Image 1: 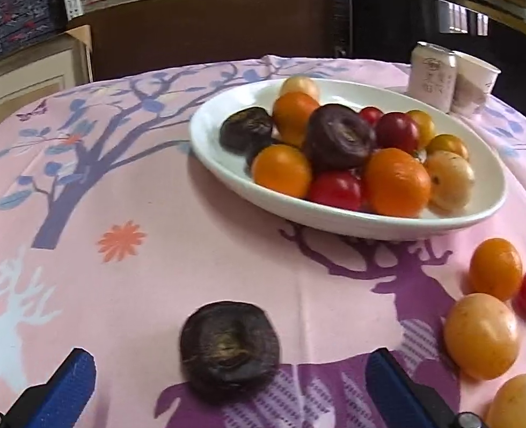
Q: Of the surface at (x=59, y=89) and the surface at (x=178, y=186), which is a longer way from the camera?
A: the surface at (x=59, y=89)
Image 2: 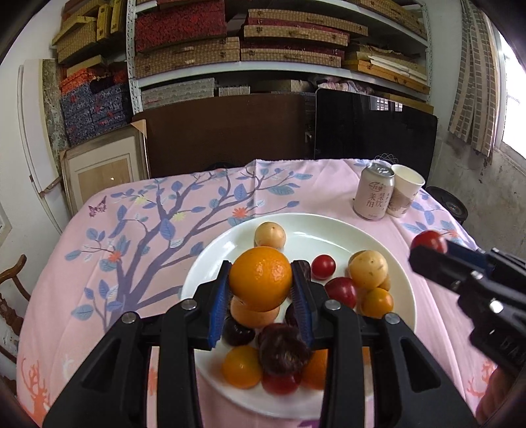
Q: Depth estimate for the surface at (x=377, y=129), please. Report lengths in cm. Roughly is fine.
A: roughly 91 cm
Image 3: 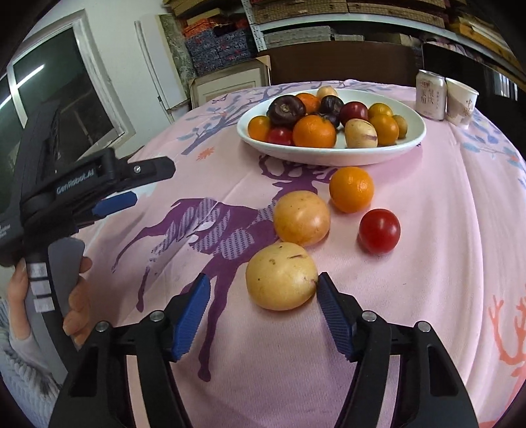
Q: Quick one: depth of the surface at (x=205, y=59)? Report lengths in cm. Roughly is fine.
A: roughly 108 cm
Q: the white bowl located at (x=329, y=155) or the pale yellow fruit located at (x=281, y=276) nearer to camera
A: the pale yellow fruit
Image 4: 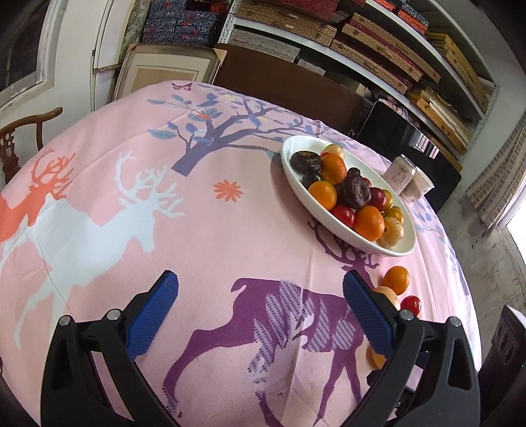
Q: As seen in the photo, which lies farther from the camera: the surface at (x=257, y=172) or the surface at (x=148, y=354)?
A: the surface at (x=257, y=172)
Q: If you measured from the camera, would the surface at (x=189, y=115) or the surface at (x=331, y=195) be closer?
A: the surface at (x=331, y=195)
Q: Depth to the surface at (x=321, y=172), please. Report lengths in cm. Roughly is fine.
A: roughly 28 cm
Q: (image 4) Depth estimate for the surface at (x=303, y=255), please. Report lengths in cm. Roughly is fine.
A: roughly 20 cm
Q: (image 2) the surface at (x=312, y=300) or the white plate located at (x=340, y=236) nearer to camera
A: the surface at (x=312, y=300)
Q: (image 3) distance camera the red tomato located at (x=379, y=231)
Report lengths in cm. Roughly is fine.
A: roughly 11 cm
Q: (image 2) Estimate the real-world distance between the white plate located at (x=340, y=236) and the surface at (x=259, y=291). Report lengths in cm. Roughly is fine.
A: roughly 21 cm
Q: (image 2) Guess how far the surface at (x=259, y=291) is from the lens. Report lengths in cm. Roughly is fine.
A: roughly 10 cm
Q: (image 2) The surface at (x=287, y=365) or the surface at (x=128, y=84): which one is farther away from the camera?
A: the surface at (x=128, y=84)
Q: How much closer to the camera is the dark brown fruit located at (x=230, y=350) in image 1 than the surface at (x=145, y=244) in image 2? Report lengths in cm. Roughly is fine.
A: 16 cm
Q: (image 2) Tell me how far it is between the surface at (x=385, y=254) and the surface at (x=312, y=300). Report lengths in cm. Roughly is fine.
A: roughly 20 cm
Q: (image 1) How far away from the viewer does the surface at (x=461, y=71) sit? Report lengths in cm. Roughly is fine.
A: roughly 36 cm
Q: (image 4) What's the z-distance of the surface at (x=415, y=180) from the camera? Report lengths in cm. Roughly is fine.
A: roughly 38 cm
